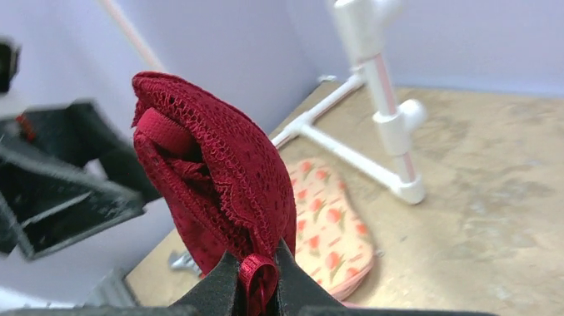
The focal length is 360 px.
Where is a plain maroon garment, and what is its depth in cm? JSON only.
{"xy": [207, 154], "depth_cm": 10.8}
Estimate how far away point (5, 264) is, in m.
0.71
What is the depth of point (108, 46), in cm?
70.0
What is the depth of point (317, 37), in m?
0.90
